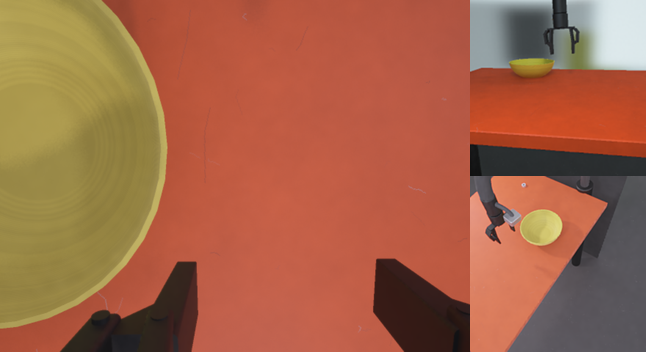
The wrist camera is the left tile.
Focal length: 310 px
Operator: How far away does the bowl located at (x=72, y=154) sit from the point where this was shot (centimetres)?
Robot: Roughly 20.2 cm.
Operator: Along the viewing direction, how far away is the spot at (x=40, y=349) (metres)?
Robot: I'd say 0.222 m.
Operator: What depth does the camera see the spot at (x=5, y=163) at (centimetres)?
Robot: The spot at (x=5, y=163) sits about 20.0 cm away.
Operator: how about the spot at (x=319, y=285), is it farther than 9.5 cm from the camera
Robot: yes
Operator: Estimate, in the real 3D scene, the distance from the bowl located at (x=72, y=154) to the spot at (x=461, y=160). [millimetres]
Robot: The distance is about 269 mm.
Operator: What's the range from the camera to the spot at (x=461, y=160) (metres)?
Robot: Approximately 0.225 m.
